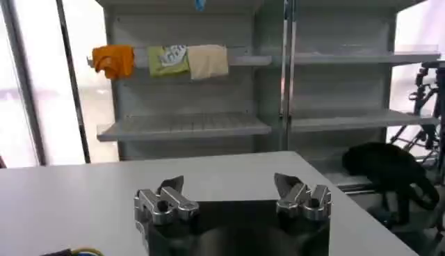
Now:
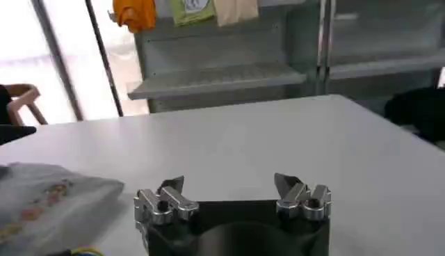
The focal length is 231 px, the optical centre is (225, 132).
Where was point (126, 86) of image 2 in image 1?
[97, 127]
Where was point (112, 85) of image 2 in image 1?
[81, 124]
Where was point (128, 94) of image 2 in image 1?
[98, 136]
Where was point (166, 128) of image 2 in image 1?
[130, 179]
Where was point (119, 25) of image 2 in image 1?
[97, 70]
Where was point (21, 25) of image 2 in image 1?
out of view
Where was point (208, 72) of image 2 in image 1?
[181, 118]
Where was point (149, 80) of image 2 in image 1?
[122, 122]
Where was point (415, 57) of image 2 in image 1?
[364, 115]
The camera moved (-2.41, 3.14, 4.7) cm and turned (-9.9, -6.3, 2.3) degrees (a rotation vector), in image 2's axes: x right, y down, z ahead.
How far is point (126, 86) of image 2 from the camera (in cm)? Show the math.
In image 1: (97, 127)
Lens distortion: small
Without the rotation = (97, 127) rotated by (9.9, 6.3, -2.3) degrees = (126, 92)
Shift in y = 92 - 86 = 6 px, too small to triangulate
Estimated depth: about 172.7 cm
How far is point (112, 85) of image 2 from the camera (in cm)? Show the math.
In image 1: (81, 124)
Lens distortion: small
Without the rotation = (81, 124) rotated by (9.9, 6.3, -2.3) degrees = (111, 90)
Shift in y = 90 - 85 = 5 px, too small to triangulate
Estimated depth: about 104.1 cm
